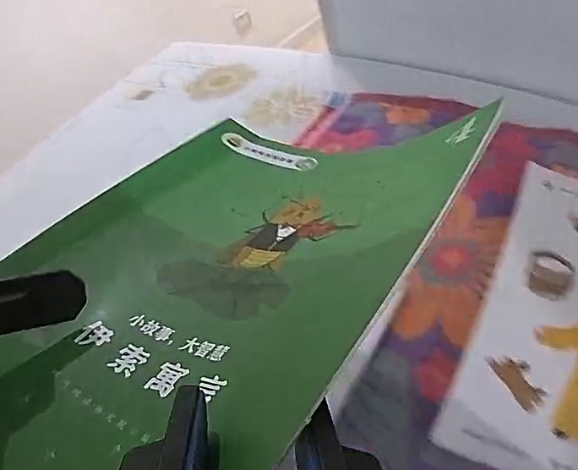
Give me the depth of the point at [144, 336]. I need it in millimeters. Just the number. 157
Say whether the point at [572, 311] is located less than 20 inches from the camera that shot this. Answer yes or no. yes
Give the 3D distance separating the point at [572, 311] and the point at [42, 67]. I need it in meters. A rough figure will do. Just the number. 1.54
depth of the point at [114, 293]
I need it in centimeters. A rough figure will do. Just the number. 18
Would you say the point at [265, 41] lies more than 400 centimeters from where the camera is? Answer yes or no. no
